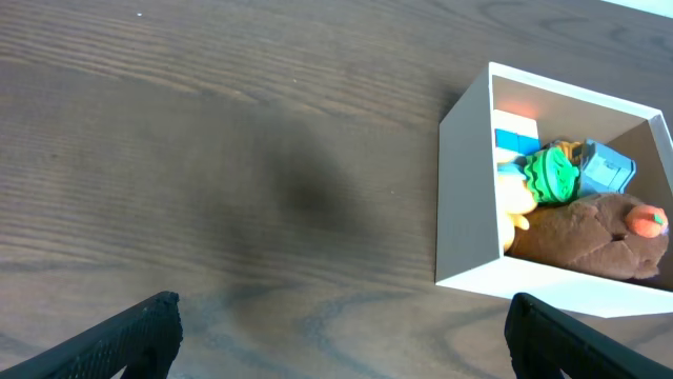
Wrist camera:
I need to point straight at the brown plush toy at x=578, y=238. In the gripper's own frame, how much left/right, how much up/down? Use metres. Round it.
Right 0.19 metres, then down 0.08 metres.
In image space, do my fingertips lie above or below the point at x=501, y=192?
Below.
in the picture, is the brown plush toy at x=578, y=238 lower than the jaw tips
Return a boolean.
False.
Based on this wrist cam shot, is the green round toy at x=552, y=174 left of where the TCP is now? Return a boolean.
False
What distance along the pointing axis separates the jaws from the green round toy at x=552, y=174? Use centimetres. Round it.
Around 21 centimetres.
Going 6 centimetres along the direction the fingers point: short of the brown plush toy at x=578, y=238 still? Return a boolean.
True
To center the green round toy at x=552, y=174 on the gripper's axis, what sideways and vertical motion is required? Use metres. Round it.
Right 0.19 metres, then down 0.05 metres.
